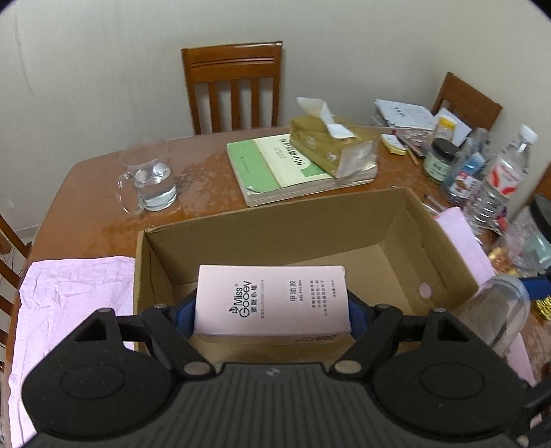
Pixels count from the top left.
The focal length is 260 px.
Can you see a pink cloth? Answer yes or no. Answer: yes
Locate the tissue pack with one point. Not visible? Then just say 'null'. Answer: x=331, y=145
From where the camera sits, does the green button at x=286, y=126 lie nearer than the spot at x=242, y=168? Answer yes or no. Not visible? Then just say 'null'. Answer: null
Locate the green book with one point. Not visible? Then just say 'null'. Answer: x=276, y=169
Give a pixel on the open cardboard box, and its distance along the optical axis in cm. Not visible? Then just say 'null'. Answer: x=276, y=221, 24.6 cm
